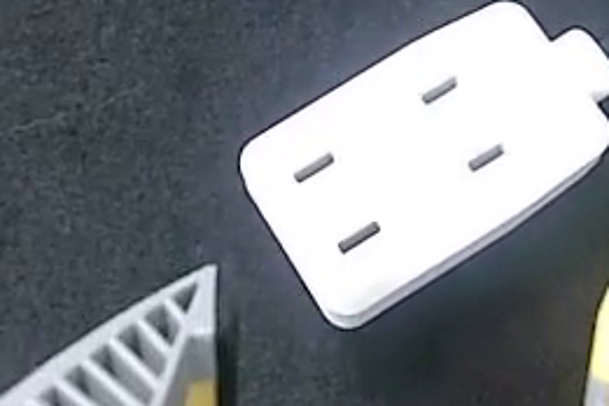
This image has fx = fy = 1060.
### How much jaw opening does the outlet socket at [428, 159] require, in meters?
About 0.030 m.

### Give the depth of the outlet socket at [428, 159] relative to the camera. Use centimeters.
Roughly 15.1 cm from the viewpoint.

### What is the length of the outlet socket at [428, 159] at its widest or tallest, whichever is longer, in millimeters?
It's about 55 mm long.

